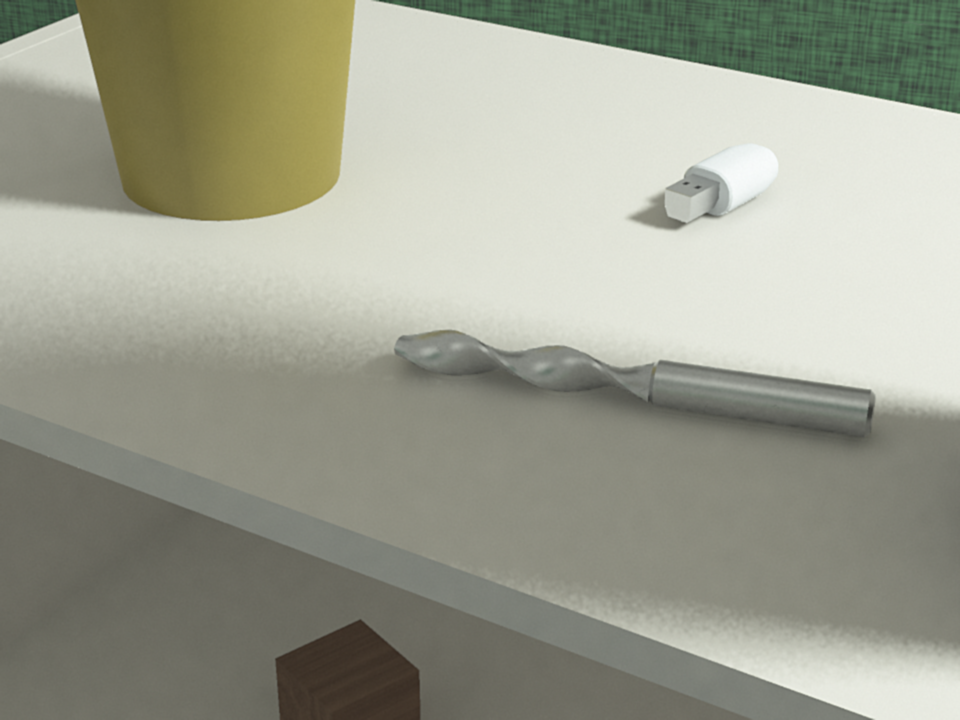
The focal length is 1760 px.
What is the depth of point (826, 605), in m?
0.298
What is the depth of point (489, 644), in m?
0.607
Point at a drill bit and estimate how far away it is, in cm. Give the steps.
Pixel: (655, 382)
Endpoints: (396, 342), (873, 414)
Size in pixels = √((873 - 396)² + (414 - 342)²) = 482 px
Physical size ≈ 9.8 cm
Depth = focal length · physical size / size in pixels = 1760 · 9.8 / 482 = 35.8 cm
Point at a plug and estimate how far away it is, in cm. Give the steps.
Pixel: (721, 182)
Endpoints: (707, 158), (733, 208)
Size in pixels = √((733 - 707)² + (208 - 158)²) = 56 px
Physical size ≈ 1.4 cm
Depth = focal length · physical size / size in pixels = 1760 · 1.4 / 56 = 44.0 cm
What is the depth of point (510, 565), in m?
0.308
